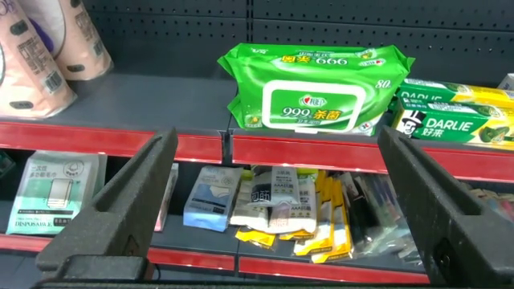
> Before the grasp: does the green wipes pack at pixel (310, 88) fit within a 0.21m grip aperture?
Yes.
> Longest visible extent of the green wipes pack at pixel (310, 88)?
I'd guess 0.178m.
